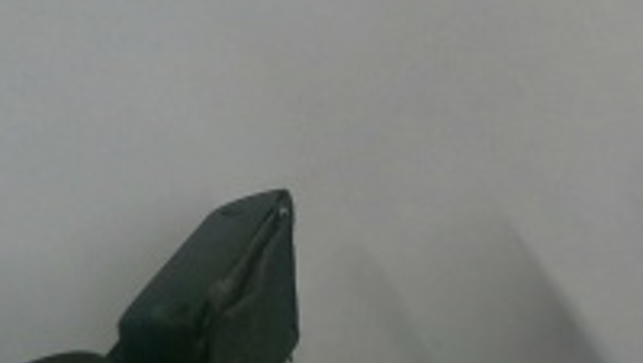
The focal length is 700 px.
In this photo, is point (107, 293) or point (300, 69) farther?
point (300, 69)

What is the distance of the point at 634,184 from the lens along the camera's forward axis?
0.452ft

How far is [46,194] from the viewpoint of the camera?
122mm

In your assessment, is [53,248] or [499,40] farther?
[499,40]

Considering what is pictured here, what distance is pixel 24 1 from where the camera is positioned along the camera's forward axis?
0.14m

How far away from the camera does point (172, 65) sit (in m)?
0.13

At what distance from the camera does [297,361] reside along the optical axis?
116mm

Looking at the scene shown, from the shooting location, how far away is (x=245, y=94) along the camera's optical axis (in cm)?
13.4

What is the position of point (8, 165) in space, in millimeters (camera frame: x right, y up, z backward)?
(-49, 2, -123)

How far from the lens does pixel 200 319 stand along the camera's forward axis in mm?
66

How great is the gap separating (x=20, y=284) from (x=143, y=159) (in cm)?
2.7

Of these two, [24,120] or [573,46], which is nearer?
[24,120]

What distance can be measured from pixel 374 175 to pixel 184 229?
0.04m

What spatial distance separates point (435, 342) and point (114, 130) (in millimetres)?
66

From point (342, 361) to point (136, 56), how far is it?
0.216 ft

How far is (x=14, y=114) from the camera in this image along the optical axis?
12.6cm

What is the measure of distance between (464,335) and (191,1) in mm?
81

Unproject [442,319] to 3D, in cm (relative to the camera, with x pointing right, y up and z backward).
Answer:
(2.1, -2.4, -12.1)

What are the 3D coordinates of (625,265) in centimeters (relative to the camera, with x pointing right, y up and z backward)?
(6.0, -1.7, -13.0)

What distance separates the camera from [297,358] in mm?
116
